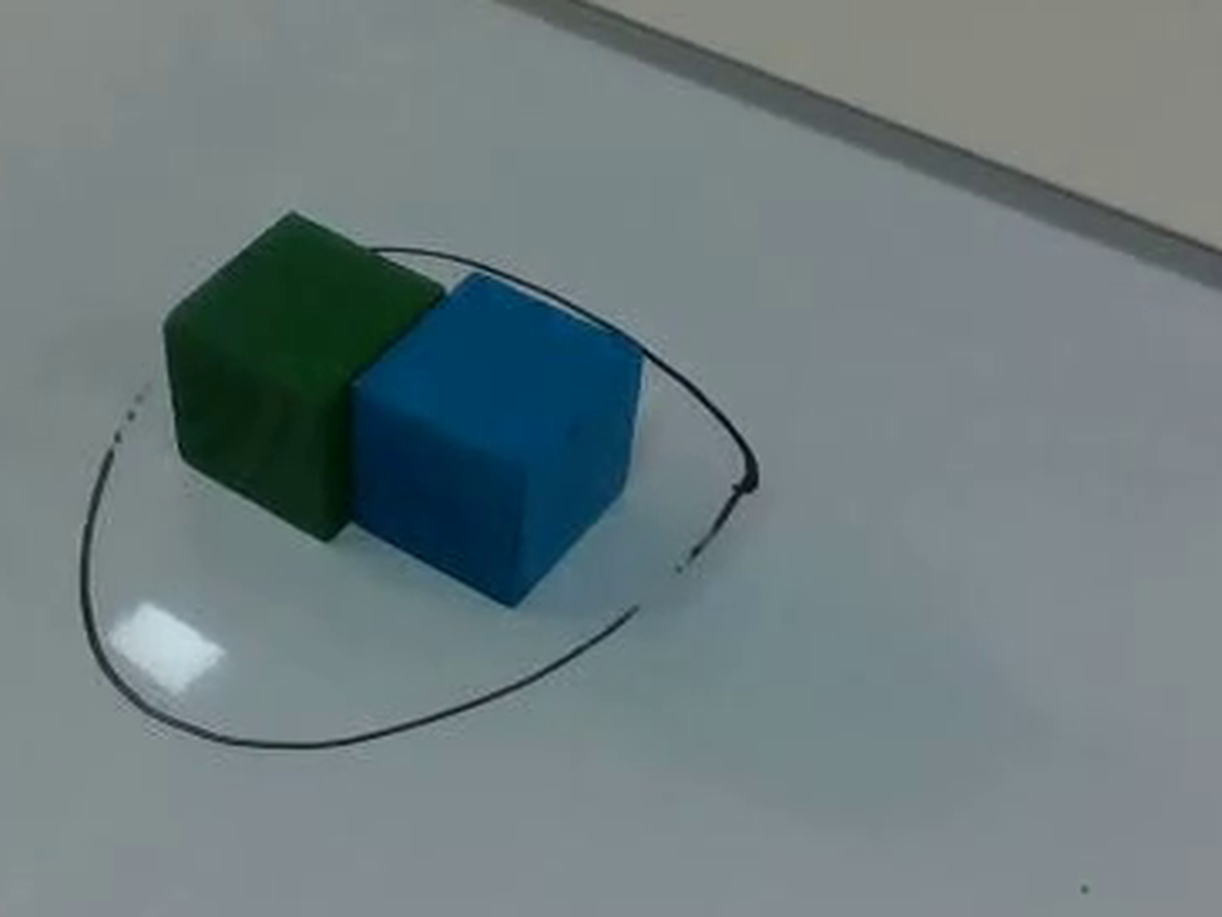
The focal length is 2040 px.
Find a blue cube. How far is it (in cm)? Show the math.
Position in the image: (498, 414)
Endpoints: (421, 560), (556, 308)
Span in pixels = sqrt((556 - 421)^2 + (560 - 308)^2) = 286 px
Actual span: about 6.8 cm
Depth = focal length * actual span / span in pixels = 2040 * 6.8 / 286 = 48.5 cm
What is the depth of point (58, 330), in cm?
56.2
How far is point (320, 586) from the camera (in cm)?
49.8
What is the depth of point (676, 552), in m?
0.506
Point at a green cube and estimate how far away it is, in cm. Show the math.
Position in the image: (273, 340)
Endpoints: (229, 485), (334, 234)
Span in pixels = sqrt((334 - 229)^2 + (485 - 234)^2) = 272 px
Actual span: about 6.7 cm
Depth = focal length * actual span / span in pixels = 2040 * 6.7 / 272 = 50.2 cm
